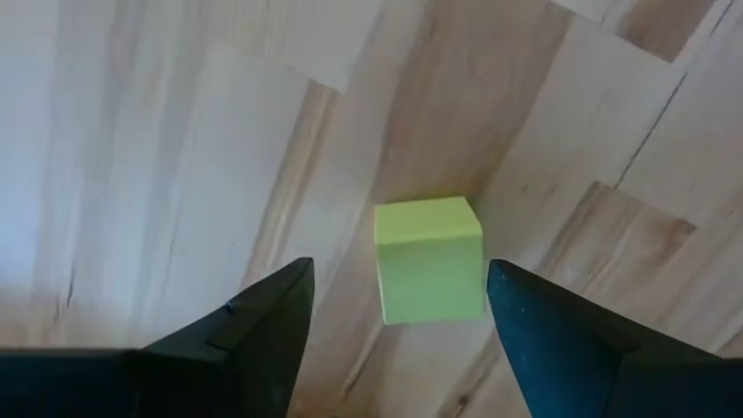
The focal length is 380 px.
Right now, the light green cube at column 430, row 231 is 0.015 m from the gripper tips.
